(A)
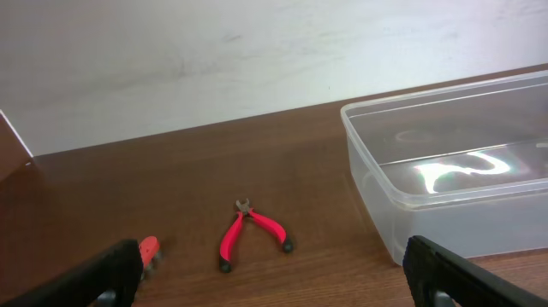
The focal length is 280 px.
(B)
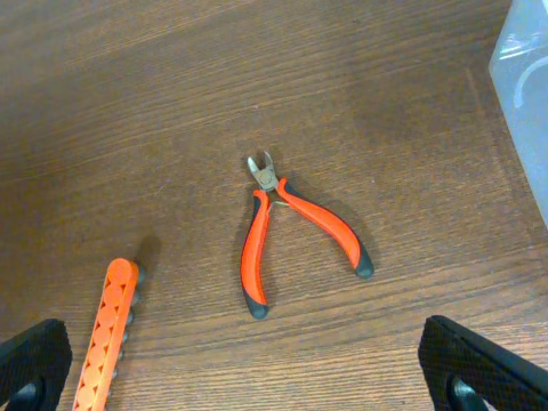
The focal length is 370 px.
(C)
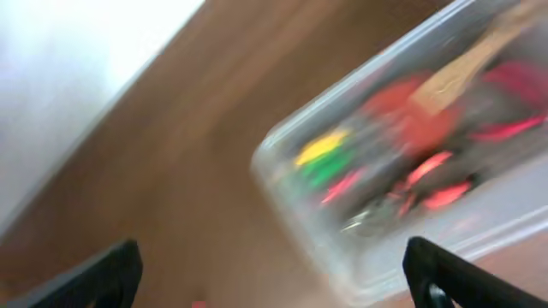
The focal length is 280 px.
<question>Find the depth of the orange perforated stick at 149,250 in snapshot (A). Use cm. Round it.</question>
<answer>31</answer>
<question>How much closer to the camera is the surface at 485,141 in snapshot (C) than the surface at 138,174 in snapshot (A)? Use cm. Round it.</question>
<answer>19</answer>
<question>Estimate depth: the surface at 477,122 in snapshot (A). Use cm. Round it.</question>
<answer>37</answer>
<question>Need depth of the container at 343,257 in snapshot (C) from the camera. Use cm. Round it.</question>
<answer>36</answer>
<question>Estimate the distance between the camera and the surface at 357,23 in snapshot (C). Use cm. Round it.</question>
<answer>34</answer>
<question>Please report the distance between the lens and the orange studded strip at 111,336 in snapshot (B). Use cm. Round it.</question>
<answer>24</answer>
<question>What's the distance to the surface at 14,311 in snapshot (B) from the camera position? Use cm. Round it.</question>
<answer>28</answer>
